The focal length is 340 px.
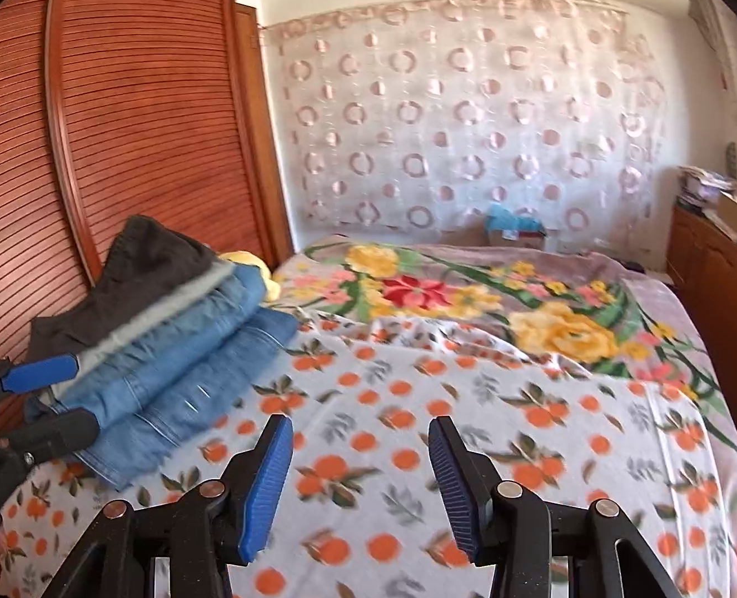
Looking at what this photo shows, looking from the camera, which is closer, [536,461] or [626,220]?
[536,461]

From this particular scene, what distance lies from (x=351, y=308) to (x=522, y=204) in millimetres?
1332

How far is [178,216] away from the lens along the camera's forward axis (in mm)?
882

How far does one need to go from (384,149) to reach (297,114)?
608 millimetres

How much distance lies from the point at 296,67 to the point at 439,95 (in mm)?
887

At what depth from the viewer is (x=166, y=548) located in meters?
0.052

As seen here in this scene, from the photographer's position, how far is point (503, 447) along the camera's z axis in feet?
0.868

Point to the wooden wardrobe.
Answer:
[85,126]

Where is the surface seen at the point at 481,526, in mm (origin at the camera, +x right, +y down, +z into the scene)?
(26, 50, 61)

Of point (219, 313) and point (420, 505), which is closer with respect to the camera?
point (420, 505)

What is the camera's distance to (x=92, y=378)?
0.212 meters

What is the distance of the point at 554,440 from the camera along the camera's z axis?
0.261 m

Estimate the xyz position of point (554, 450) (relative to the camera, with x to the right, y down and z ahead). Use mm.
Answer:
(167, 129, 251)

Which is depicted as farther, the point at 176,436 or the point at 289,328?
the point at 289,328

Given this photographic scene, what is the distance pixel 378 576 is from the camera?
179 millimetres

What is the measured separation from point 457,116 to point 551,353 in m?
1.521

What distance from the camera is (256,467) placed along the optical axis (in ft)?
0.265

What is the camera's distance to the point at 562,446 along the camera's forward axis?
0.828ft
